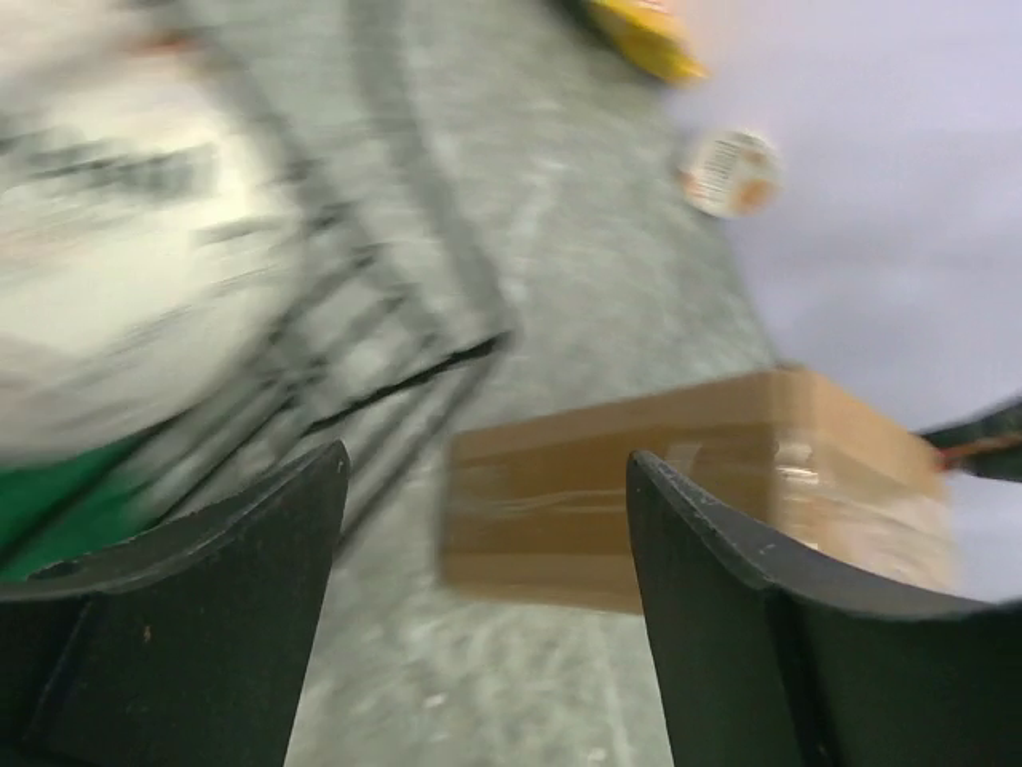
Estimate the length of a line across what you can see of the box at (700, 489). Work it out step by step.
Real size: about 25.8 cm
Edges: (448, 506), (937, 474)
Size in the image = sqrt((937 - 448)^2 + (506 - 474)^2) = 490 px
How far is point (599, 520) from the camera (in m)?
0.28
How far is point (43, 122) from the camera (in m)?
0.11
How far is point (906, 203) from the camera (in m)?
0.65
